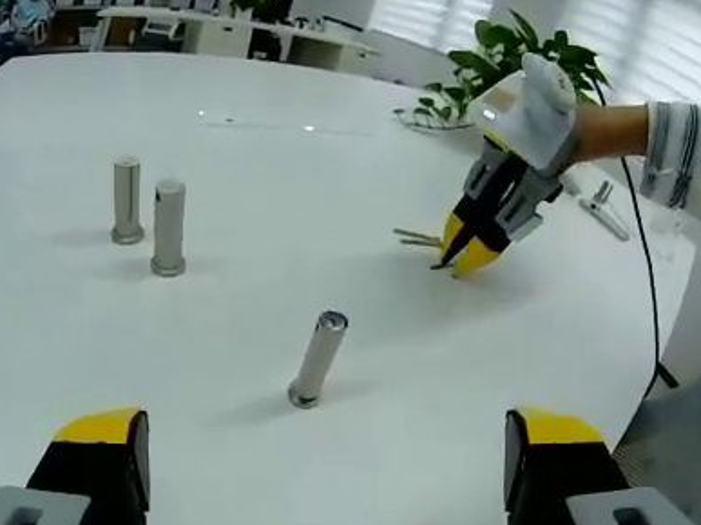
i need the depth for the spot at pixel (6, 268)
Answer in m. Number only.
0.187

Where along the depth axis is the spot at pixel (169, 203), counting from the camera, in m? Number only.
0.212

Identify the one closer to the camera: the spot at pixel (116, 40) or the spot at pixel (19, 178).
spot at pixel (19, 178)

How far off is the spot at pixel (169, 203) from the spot at pixel (290, 248), in m? Number only.
0.118

At what distance from the camera does the spot at pixel (410, 439) appear, in m? Number only.
0.202

Say whether the spot at pixel (290, 248) is located less than 0.7 meters from the camera that shot this. (Y/N)
Y.

What's the distance to the spot at pixel (254, 216) from the camera position, in m? Number only.
0.333

Can you measure the spot at pixel (410, 439) to the spot at pixel (6, 268), in m? Number only.
0.289

